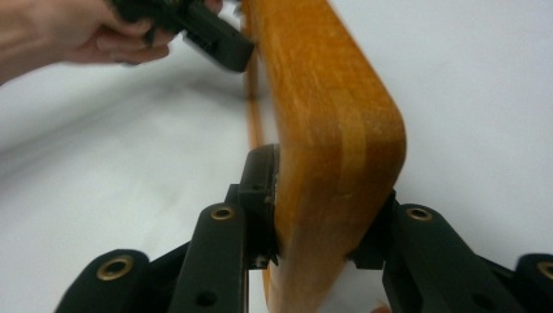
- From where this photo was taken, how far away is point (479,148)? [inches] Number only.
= 6.7
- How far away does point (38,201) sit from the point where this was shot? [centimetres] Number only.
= 23.5
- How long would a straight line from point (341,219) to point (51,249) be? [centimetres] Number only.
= 22.6
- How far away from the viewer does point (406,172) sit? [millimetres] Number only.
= 172
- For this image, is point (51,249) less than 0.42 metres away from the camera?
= yes
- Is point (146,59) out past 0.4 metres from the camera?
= no
